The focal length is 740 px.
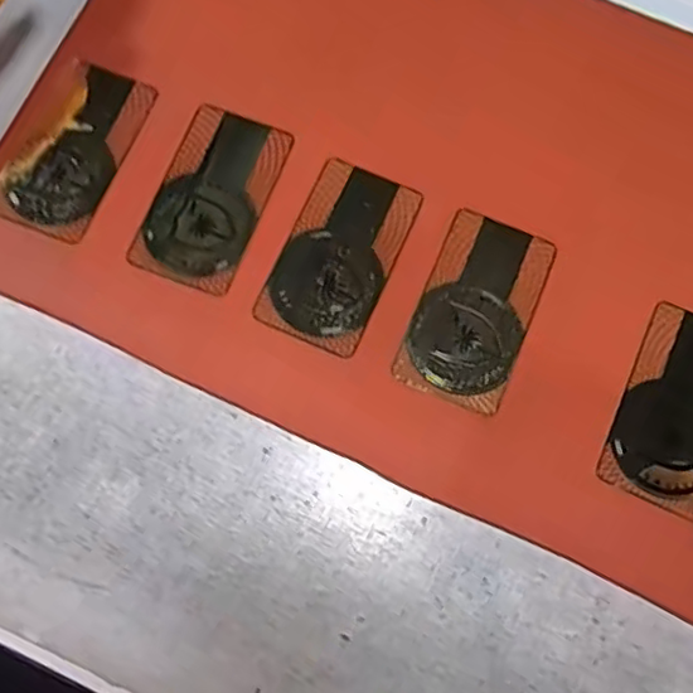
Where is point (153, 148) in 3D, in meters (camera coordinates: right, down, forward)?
(-0.090, -0.092, 0.343)

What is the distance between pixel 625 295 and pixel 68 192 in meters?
0.256

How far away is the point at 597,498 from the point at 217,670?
0.170 metres

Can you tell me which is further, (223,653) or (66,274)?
(66,274)

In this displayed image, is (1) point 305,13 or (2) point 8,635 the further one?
(1) point 305,13

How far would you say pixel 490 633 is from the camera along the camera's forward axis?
301 mm

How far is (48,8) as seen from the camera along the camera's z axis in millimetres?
367

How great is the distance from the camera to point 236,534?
308 millimetres

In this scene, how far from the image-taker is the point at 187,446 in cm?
31.6

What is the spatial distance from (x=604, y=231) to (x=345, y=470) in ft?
0.542

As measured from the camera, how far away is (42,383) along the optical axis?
32.3 centimetres

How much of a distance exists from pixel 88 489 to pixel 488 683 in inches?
7.15

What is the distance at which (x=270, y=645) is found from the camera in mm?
297

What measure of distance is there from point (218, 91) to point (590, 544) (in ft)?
0.862

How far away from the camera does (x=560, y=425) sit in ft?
1.028

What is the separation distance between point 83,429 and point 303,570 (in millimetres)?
111

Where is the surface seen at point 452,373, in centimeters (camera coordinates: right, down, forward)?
(4.6, 1.2, 32.0)

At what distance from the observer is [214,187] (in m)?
0.339

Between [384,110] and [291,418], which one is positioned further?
[384,110]

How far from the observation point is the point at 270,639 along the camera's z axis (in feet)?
0.977

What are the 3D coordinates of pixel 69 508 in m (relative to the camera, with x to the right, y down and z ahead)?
(-0.115, 0.068, 0.309)
